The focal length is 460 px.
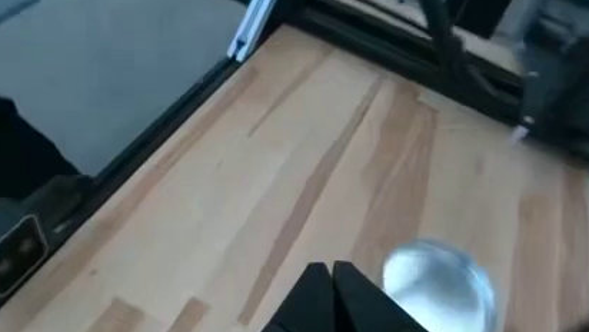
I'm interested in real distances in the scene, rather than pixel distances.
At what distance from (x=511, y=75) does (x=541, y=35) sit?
315 millimetres

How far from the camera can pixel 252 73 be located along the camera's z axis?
1.692ft

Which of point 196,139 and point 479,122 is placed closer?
point 196,139

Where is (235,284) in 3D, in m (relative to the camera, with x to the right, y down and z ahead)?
(-0.043, 0.086, 0.330)

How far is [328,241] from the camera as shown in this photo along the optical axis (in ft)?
1.245

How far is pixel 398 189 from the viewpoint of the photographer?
0.443m

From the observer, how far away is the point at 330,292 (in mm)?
86

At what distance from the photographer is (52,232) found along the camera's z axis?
306 mm

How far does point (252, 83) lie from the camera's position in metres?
0.503

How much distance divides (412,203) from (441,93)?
200mm

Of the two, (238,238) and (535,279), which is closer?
(238,238)

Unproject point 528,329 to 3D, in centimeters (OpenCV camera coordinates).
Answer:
(18.7, 13.1, 36.6)

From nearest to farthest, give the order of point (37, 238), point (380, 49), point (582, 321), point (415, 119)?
point (37, 238) < point (582, 321) < point (415, 119) < point (380, 49)

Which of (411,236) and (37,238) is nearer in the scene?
(37,238)

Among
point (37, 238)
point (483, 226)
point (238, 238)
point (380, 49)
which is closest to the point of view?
point (37, 238)

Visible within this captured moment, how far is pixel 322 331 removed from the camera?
0.229 ft

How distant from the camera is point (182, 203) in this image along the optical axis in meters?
0.369

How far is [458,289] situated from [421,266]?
34mm

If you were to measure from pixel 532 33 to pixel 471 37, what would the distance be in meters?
0.389

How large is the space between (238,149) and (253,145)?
17 millimetres

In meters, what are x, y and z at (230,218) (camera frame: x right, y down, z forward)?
(-0.052, 0.042, 0.371)

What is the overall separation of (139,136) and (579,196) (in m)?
0.456

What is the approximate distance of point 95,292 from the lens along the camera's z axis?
29.8 cm
